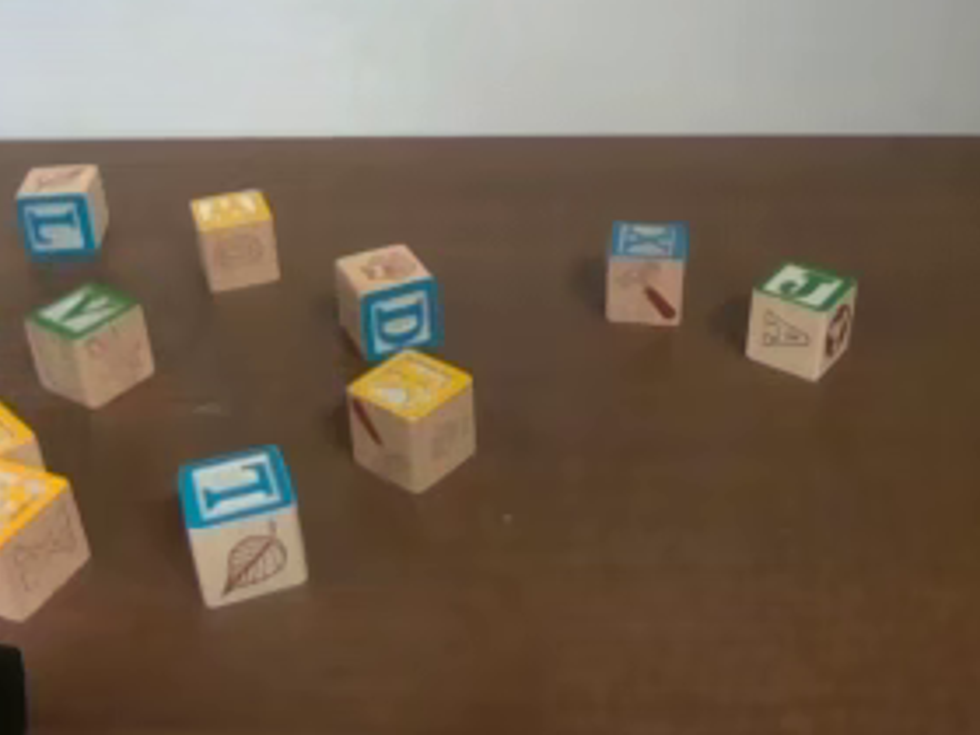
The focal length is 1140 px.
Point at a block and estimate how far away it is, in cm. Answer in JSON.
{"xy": [243, 505], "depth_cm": 32.3}
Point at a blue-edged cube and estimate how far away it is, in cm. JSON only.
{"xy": [61, 190], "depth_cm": 49.6}
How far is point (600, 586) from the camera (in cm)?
33.5
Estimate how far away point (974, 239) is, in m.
0.523
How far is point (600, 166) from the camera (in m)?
0.594
